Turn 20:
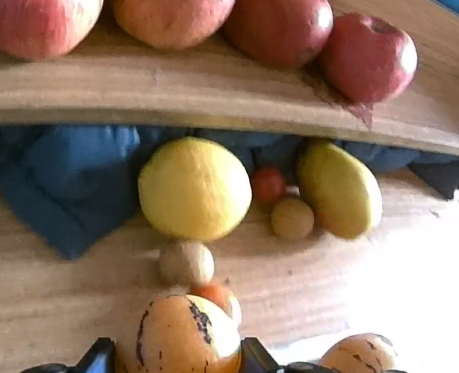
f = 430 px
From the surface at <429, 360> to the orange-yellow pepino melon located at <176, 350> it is 0.24 meters.
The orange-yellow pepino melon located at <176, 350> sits 0.12 meters from the camera.
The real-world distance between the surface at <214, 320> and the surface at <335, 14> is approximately 0.27 meters.
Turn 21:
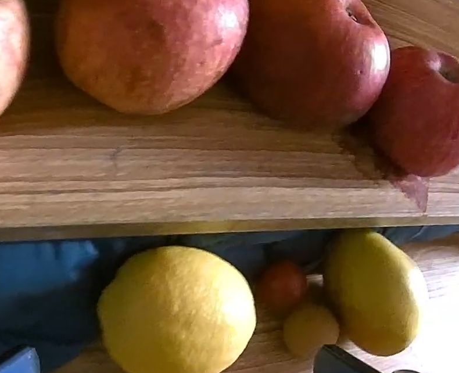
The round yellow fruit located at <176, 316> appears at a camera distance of 0.14 meters.
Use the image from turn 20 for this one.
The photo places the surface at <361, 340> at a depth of 0.16 meters.
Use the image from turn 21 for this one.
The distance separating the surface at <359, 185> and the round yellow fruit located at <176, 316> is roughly 0.10 meters.
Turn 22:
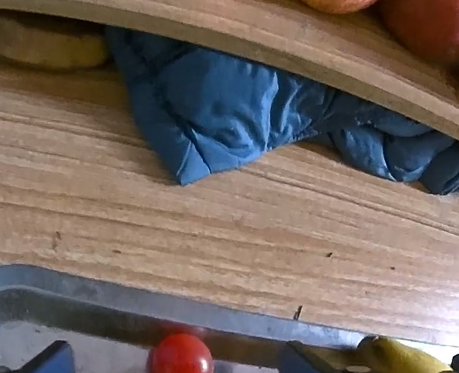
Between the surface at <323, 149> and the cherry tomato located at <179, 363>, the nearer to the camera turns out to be the cherry tomato located at <179, 363>.
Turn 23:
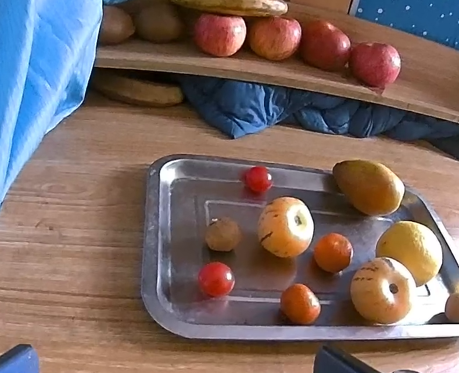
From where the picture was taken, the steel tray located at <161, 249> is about 0.32 meters away.
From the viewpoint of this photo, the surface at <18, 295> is 0.26 meters away.
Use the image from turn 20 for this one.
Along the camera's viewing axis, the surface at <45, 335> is 0.19 meters out.
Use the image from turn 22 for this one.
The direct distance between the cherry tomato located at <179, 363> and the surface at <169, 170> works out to 0.10 meters.
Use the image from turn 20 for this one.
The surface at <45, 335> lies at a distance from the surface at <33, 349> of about 0.01 meters.
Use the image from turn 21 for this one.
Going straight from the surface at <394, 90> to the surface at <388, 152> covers 0.03 meters.
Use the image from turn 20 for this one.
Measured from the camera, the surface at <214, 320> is 0.13 meters away.
